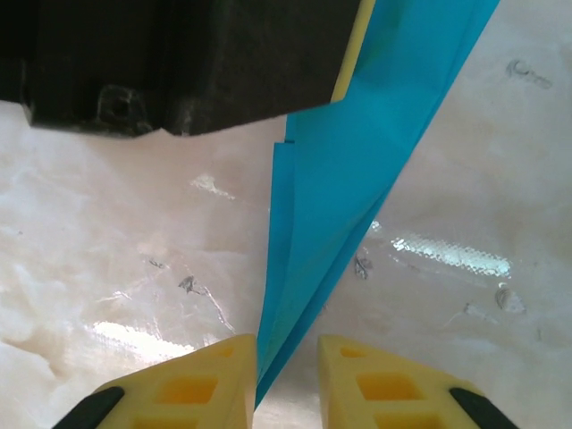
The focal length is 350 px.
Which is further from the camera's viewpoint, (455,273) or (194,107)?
(455,273)

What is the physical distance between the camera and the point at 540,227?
0.353 ft

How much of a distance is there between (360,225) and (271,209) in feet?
0.096

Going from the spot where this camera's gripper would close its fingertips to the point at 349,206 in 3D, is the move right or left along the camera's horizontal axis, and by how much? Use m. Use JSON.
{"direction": "right", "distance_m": 0.019}

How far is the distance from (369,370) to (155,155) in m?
0.093

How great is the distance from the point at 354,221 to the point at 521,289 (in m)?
0.056

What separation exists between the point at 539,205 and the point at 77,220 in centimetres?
15.1

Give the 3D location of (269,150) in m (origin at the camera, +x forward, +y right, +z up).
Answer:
(0.115, -0.005, 0.022)

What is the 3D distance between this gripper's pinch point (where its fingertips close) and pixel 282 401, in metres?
0.033

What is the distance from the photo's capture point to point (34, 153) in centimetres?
12.1

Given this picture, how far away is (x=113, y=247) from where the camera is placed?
4.68 inches

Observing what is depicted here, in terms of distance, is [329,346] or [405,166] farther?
[405,166]

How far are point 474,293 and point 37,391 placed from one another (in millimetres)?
151

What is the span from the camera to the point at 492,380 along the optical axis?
0.358ft

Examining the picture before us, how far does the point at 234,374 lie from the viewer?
6.8cm

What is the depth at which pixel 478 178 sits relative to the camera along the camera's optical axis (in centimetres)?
10.9

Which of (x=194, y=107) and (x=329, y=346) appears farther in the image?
(x=329, y=346)

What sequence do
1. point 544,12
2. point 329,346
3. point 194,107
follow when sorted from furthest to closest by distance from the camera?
point 544,12 → point 329,346 → point 194,107

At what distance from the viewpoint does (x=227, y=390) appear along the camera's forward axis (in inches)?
2.49

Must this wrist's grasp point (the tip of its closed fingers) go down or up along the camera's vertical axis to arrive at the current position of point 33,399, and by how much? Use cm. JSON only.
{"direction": "down", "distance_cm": 2.8}

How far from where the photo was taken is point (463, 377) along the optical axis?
4.32 inches

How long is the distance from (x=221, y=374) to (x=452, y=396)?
1.68 inches

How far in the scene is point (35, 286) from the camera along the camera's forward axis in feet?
0.398

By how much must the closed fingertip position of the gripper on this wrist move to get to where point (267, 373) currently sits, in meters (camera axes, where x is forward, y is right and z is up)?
(0.020, -0.007, -0.015)

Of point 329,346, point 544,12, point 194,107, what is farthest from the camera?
point 544,12

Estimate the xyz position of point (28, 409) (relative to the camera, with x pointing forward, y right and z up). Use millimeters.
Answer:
(122, -90, -67)

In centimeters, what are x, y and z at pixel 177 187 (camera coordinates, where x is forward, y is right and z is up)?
(11.7, -3.6, 1.0)
